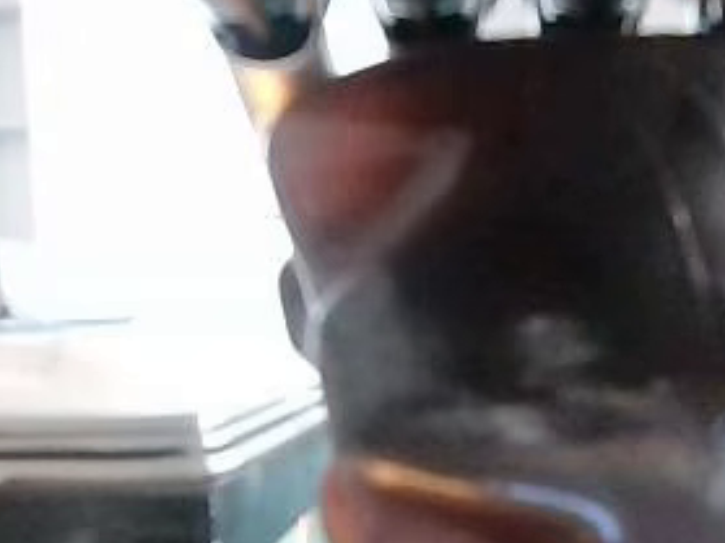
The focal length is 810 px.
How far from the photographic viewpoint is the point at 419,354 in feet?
0.287

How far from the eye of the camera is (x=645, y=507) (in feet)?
0.255

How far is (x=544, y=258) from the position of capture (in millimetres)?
86

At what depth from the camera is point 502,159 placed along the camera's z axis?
0.090 meters

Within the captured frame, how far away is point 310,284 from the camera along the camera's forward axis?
10.0 cm

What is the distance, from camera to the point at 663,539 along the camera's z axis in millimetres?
78

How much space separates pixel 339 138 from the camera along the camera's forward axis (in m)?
0.098

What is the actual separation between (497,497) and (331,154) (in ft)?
0.141

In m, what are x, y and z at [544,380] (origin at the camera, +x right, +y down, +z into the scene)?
(0.018, 0.011, 0.082)

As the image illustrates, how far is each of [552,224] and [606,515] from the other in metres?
0.031

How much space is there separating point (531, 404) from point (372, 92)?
0.127 feet

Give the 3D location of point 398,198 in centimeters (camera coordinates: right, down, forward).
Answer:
(0.4, -0.8, 9.4)

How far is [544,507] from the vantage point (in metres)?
0.079

